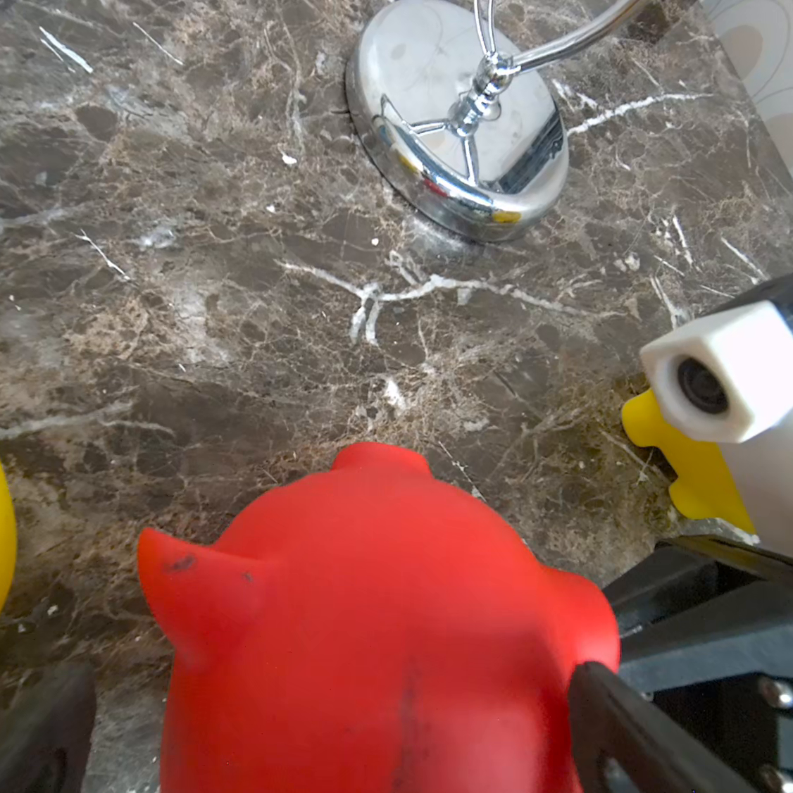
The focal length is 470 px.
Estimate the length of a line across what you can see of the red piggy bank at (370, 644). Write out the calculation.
Physical span ≈ 9.8 cm
Endpoints: (172, 644), (618, 644)
Span in the image = 618 - 172 = 446 px
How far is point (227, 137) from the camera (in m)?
0.227
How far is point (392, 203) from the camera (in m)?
0.255
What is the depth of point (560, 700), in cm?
9.3
